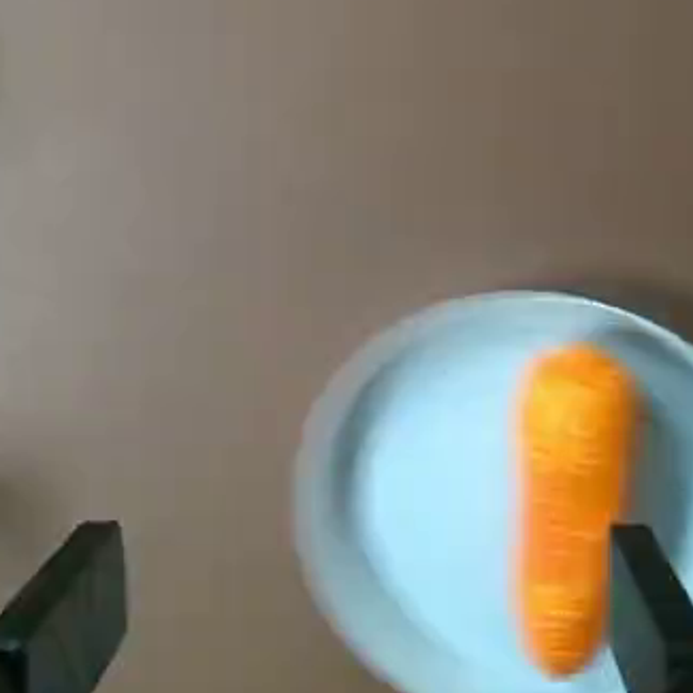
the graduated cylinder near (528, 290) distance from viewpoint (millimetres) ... graduated cylinder not found
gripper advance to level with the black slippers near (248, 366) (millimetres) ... no black slippers in view
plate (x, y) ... (393, 495)
